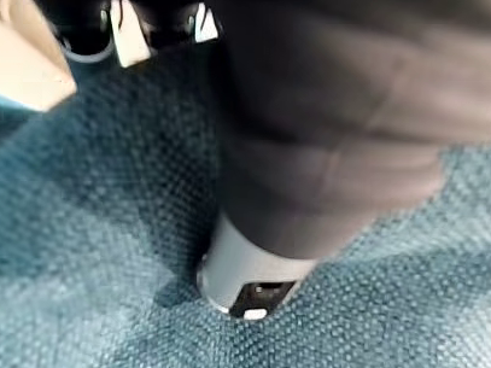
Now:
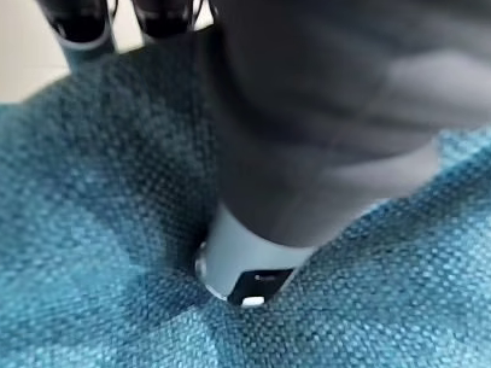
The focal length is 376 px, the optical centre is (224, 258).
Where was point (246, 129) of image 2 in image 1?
on the gripper
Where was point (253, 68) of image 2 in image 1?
on the gripper
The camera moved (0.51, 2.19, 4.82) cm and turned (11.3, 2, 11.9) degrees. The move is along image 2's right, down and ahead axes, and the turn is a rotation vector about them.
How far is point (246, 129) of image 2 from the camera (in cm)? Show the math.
In image 1: it moves with the camera, so can't triangulate
Depth by eye: about 6.2 cm
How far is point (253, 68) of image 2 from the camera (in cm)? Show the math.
In image 1: it moves with the camera, so can't triangulate
Depth by eye: about 5.5 cm
